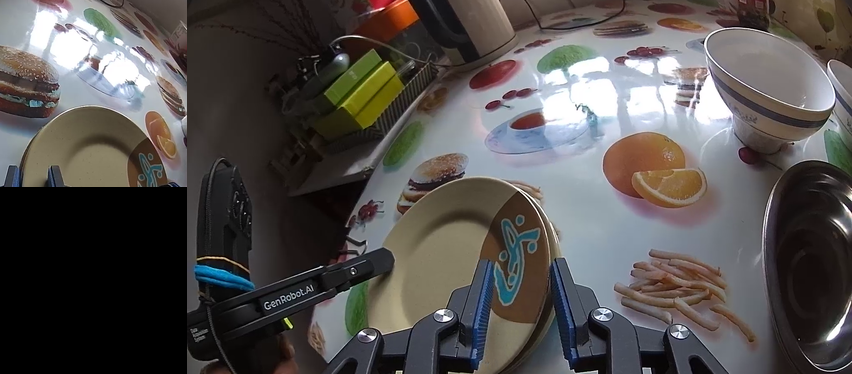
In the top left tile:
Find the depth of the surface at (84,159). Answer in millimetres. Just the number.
148
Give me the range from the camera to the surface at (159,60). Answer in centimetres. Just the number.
45.4
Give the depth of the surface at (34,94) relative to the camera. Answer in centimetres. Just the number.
18.5
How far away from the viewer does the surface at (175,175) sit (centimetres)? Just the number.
25.8
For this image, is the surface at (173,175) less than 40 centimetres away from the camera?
Yes.
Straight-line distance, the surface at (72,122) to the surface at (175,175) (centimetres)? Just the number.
20.0
